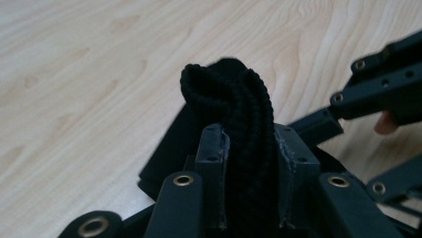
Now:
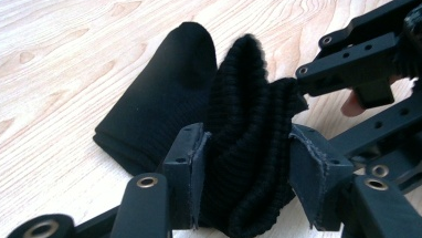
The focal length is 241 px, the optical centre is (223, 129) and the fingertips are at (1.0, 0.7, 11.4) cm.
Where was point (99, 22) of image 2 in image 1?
[99, 41]
